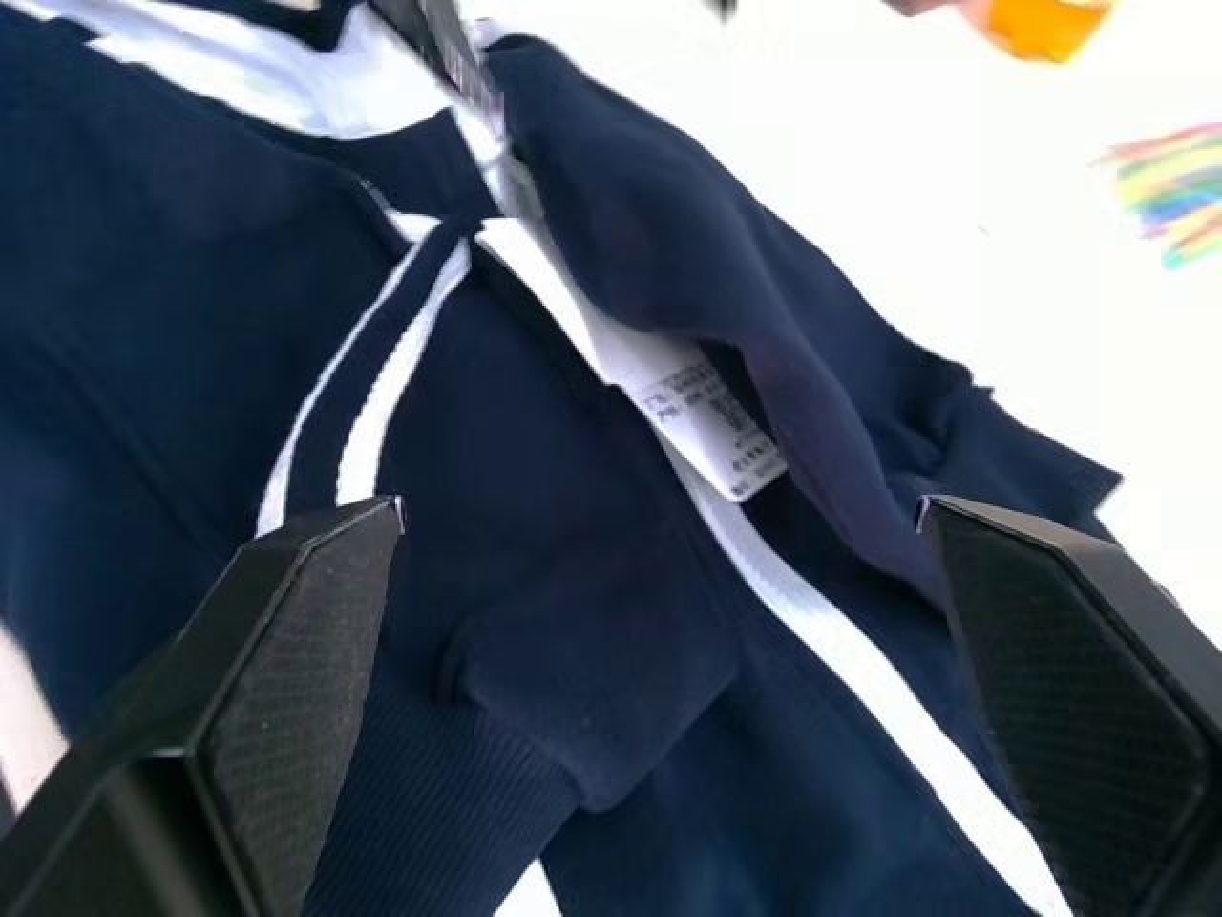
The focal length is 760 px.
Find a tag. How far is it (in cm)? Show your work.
Position in the image: (663, 373)
Edges: (499, 217), (771, 480)
Size in pixels = √((771 − 499)² + (480 − 217)²) = 378 px
Actual size ≈ 11.3 cm
Depth = focal length × actual size ÷ size in pixels = 760 × 11.3 ÷ 378 = 22.7 cm
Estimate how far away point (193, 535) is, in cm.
16.2
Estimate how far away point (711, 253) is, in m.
0.215
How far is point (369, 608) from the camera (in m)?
0.092
